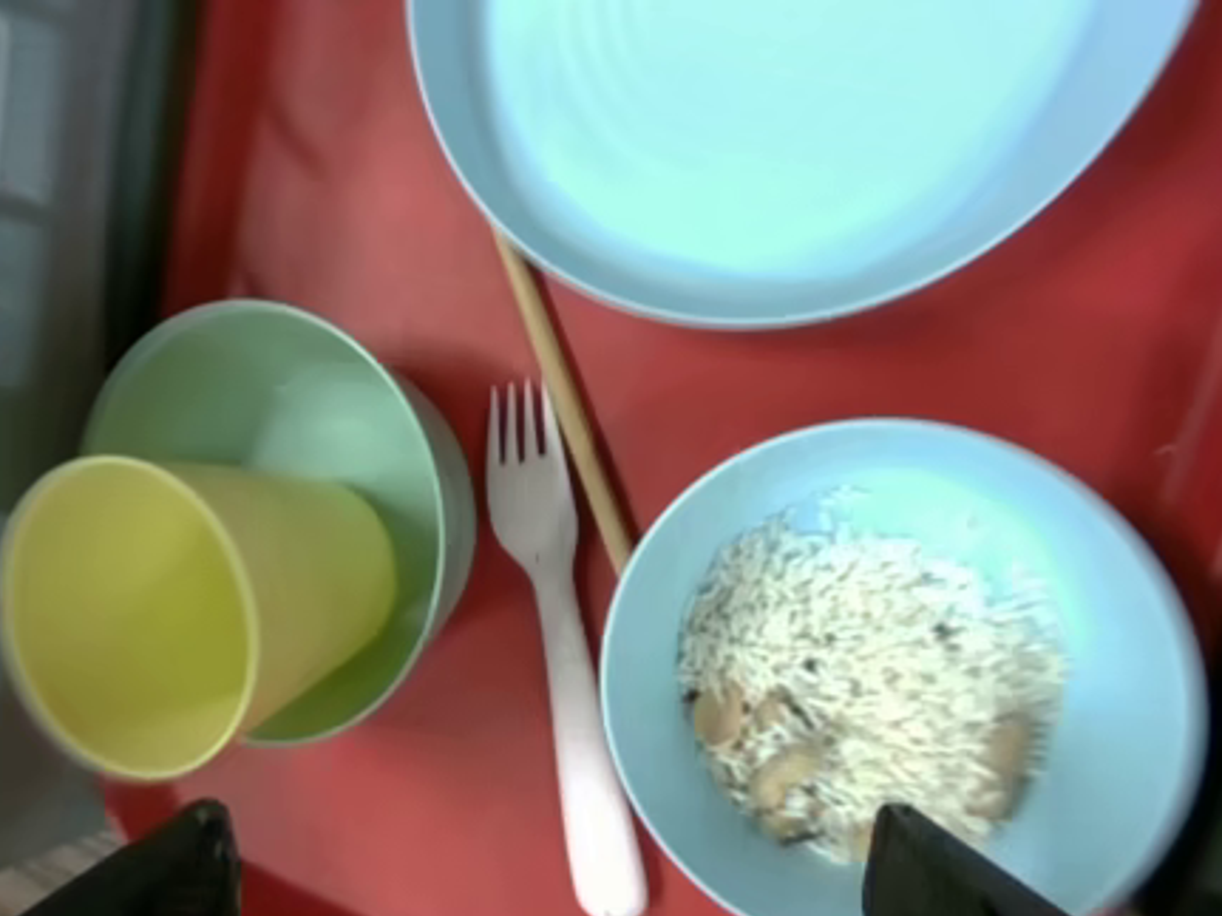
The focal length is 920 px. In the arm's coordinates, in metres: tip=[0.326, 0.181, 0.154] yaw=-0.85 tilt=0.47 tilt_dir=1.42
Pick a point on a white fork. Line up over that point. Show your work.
White fork: pixel (531, 483)
Spot straight below the gripper: (734, 604)
Error right in the picture ≈ -0.058 m
Error up in the picture ≈ 0.030 m
Picture right, in the arm's axes = (cos(yaw), sin(yaw)) = (cos(-0.85), sin(-0.85)) = (0.660, -0.751)
Picture up, in the arm's axes = (-sin(yaw), cos(yaw)) = (0.751, 0.660)
Move = error right × picture right + error up × picture up = -0.058 × (0.660, -0.751) + 0.030 × (0.751, 0.660) = (-0.016, 0.063) m
Target = tip + move = (0.326, 0.181) + (-0.016, 0.063) = (0.310, 0.244) m
Distance to move = √((-0.016)² + 0.063²) = 0.065 m
Lined up before moving (within 0.02 m)? 0.065 ≥ 0.02, so no
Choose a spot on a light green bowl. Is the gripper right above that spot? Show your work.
Light green bowl: pixel (248, 387)
Spot straight below the gripper: (734, 604)
Error right in the picture ≈ -0.143 m
Error up in the picture ≈ 0.058 m
Picture right, in the arm's axes = (cos(yaw), sin(yaw)) = (cos(-0.85), sin(-0.85)) = (0.660, -0.751)
Picture up, in the arm's axes = (-sin(yaw), cos(yaw)) = (0.751, 0.660)
Move = error right × picture right + error up × picture up = -0.143 × (0.660, -0.751) + 0.058 × (0.751, 0.660) = (-0.051, 0.146) m
Target = tip + move = (0.326, 0.181) + (-0.051, 0.146) = (0.275, 0.327) m
Distance to move = √((-0.051)² + 0.146²) = 0.155 m
Lined up (within 0.02 m)? 0.155 ≥ 0.02, so no
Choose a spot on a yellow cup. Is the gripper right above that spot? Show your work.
Yellow cup: pixel (197, 577)
Spot straight below the gripper: (734, 604)
Error right in the picture ≈ -0.138 m
Error up in the picture ≈ 0.005 m
Picture right, in the arm's axes = (cos(yaw), sin(yaw)) = (cos(-0.85), sin(-0.85)) = (0.660, -0.751)
Picture up, in the arm's axes = (-sin(yaw), cos(yaw)) = (0.751, 0.660)
Move = error right × picture right + error up × picture up = -0.138 × (0.660, -0.751) + 0.005 × (0.751, 0.660) = (-0.087, 0.107) m
Target = tip + move = (0.326, 0.181) + (-0.087, 0.107) = (0.239, 0.288) m
Distance to move = √((-0.087)² + 0.107²) = 0.138 m
Lined up (within 0.02 m)? 0.138 ≥ 0.02, so no
